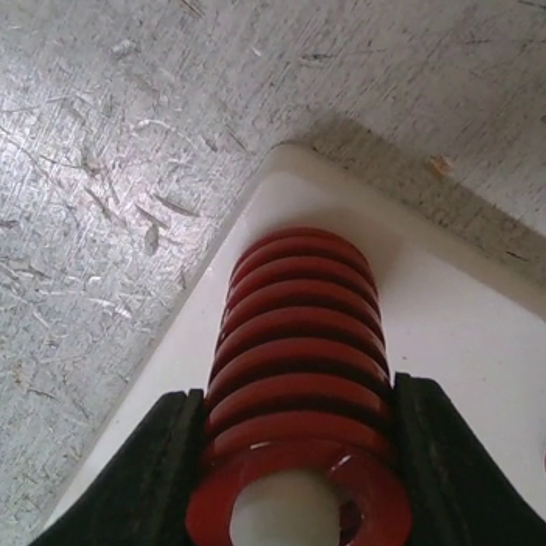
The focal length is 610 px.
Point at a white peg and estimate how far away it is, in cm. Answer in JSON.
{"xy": [294, 526], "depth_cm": 7.2}
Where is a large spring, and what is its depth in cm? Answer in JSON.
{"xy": [294, 304], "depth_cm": 10.1}
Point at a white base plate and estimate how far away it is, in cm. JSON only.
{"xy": [489, 333], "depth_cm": 13.2}
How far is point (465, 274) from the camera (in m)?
0.127
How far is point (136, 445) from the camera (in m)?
0.071
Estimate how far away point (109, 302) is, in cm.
15.0
